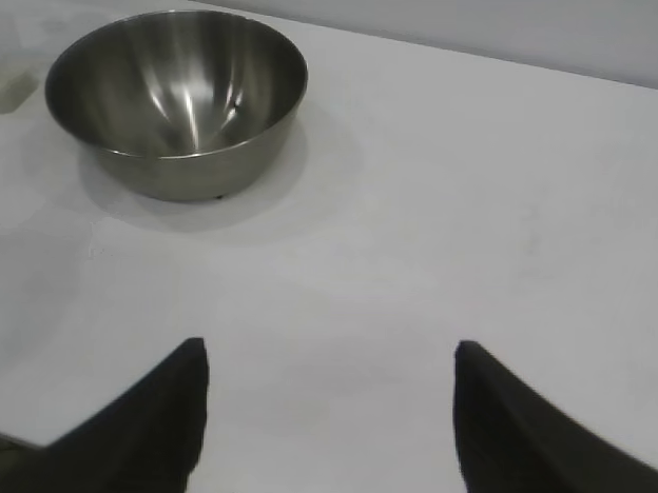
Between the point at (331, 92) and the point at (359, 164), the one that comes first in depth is the point at (359, 164).
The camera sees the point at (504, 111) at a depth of 22.7 inches.
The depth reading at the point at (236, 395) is 14.1 inches.
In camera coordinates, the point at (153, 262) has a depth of 16.9 inches.
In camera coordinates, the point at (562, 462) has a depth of 3.0 inches.
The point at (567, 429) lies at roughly 3.4 inches from the camera.
